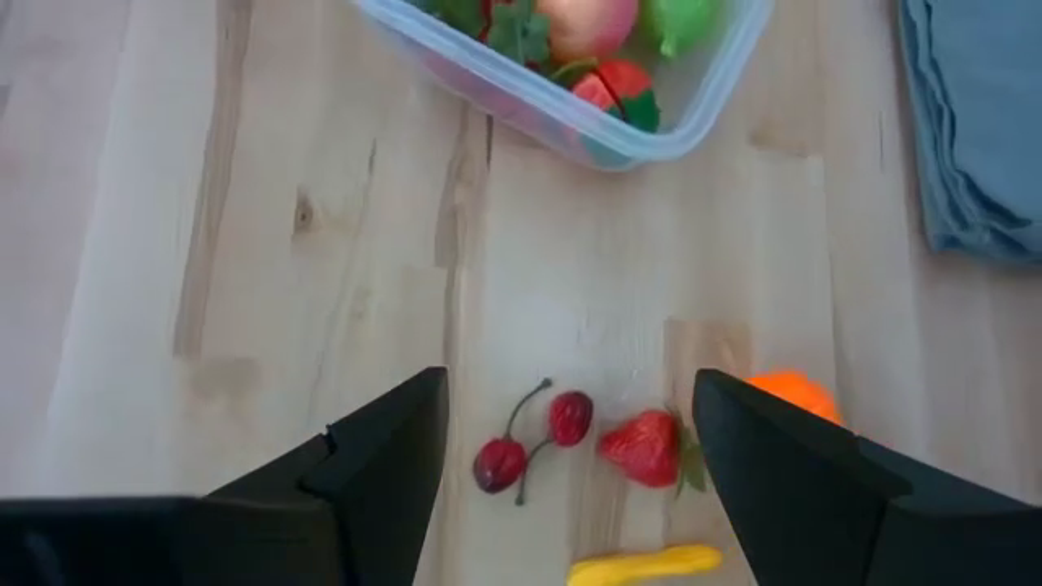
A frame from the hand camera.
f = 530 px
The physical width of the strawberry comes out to 4 centimeters.
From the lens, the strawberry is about 22 centimeters away.
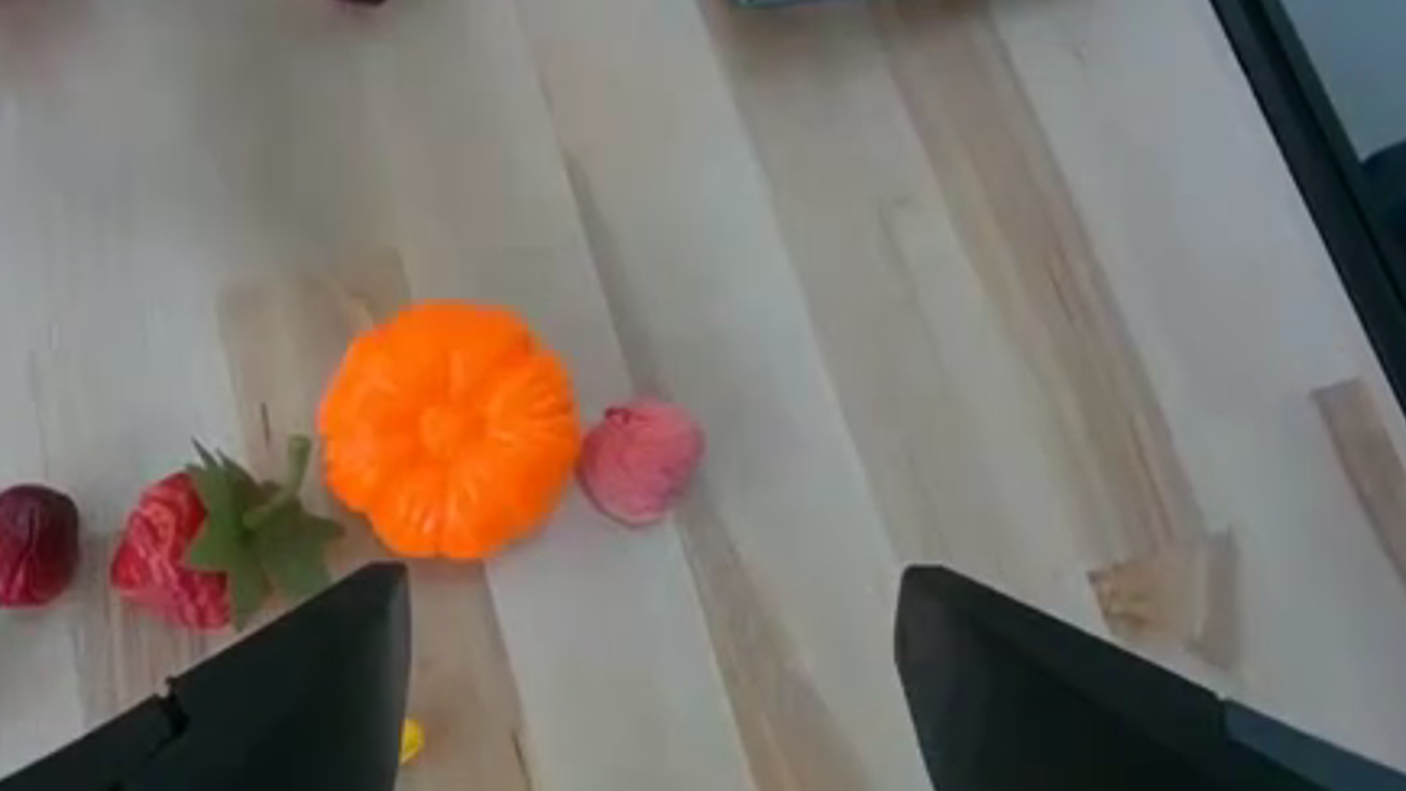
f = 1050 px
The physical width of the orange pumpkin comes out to 5 centimeters.
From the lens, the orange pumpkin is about 20 centimeters away.
